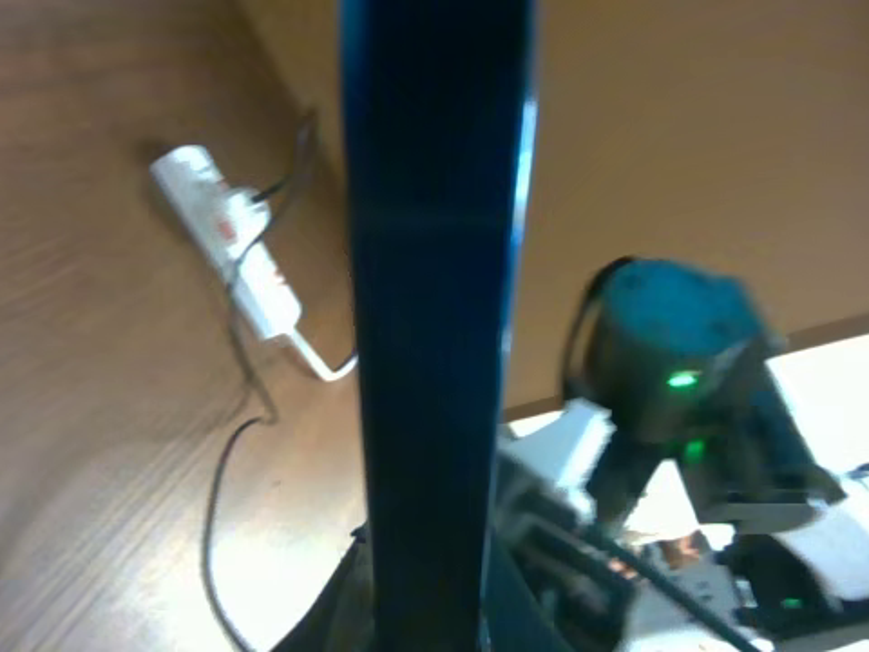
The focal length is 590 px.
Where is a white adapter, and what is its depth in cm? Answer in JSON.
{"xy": [223, 216], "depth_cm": 55.1}
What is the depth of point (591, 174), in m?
0.88
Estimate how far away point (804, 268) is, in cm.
88.2
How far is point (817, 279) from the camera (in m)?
0.89
